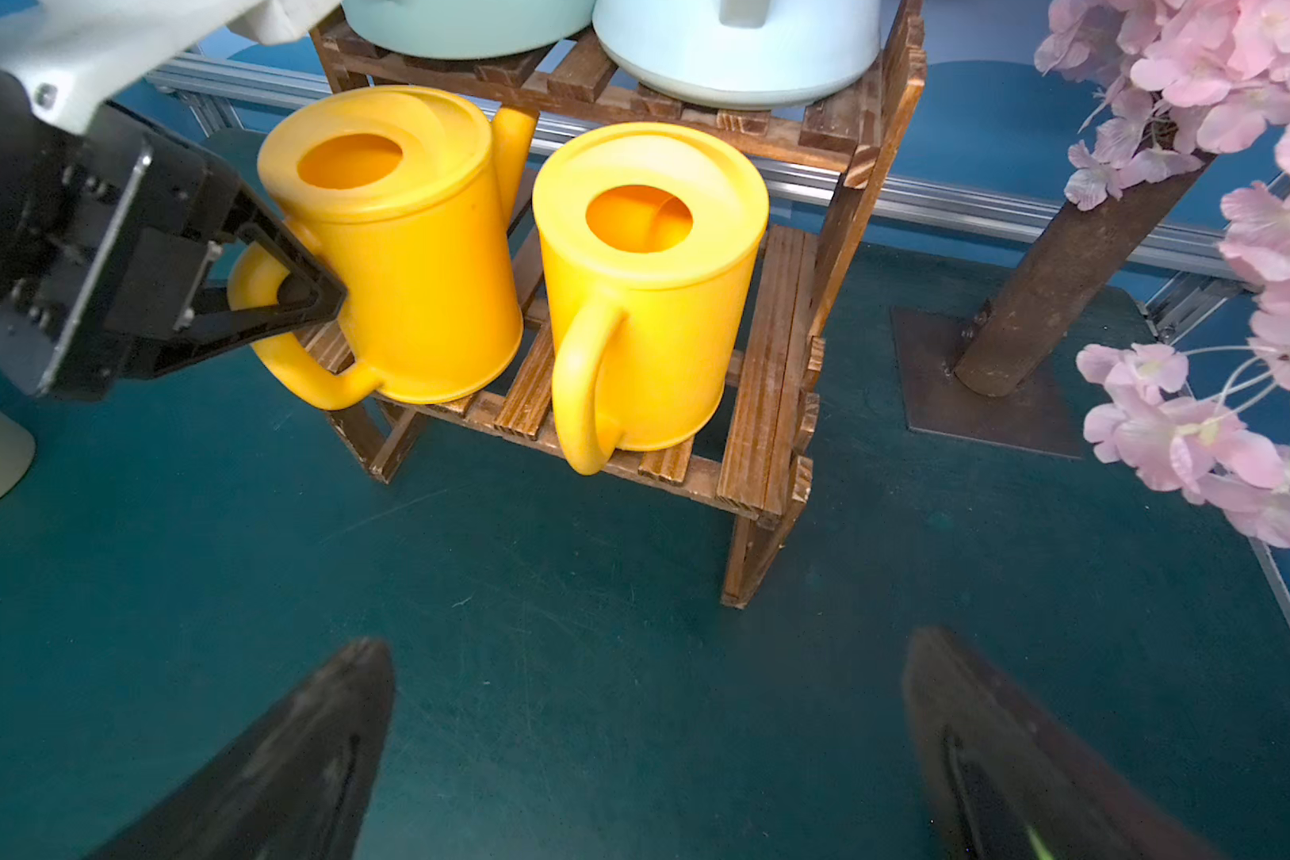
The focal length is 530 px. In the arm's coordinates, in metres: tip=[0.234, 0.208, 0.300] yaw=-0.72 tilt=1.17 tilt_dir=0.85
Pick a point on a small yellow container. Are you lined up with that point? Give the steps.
Small yellow container: pixel (652, 204)
Where the gripper would land if lowered straight down: (629, 807)
Gap right in the image ≈ 0.006 m
Gap up in the image ≈ 0.173 m
Image right, in the arm's axes = (cos(yaw), sin(yaw)) = (cos(-0.72), sin(-0.72)) = (0.752, -0.659)
Image up, in the arm's axes = (-sin(yaw), cos(yaw)) = (0.659, 0.752)
Move = gap right · image right + gap up · image up = 0.006 · (0.752, -0.659) + 0.173 · (0.659, 0.752) = (0.119, 0.126) m
Target = tip + move = (0.234, 0.208) + (0.119, 0.126) = (0.353, 0.334) m
Distance to move = √(0.119² + 0.126²) = 0.173 m
Lined up (within 0.02 m)? 0.173 ≥ 0.02, so no
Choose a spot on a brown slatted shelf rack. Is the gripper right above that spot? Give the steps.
Brown slatted shelf rack: pixel (853, 128)
Where the gripper would land if lowered straight down: (629, 807)
Gap right in the image ≈ 0.097 m
Gap up in the image ≈ 0.214 m
Image right, in the arm's axes = (cos(yaw), sin(yaw)) = (cos(-0.72), sin(-0.72)) = (0.752, -0.659)
Image up, in the arm's axes = (-sin(yaw), cos(yaw)) = (0.659, 0.752)
Move = gap right · image right + gap up · image up = 0.097 · (0.752, -0.659) + 0.214 · (0.659, 0.752) = (0.214, 0.097) m
Target = tip + move = (0.234, 0.208) + (0.214, 0.097) = (0.448, 0.305) m
Distance to move = √(0.214² + 0.097²) = 0.235 m
Lined up (within 0.02 m)? 0.235 ≥ 0.02, so no
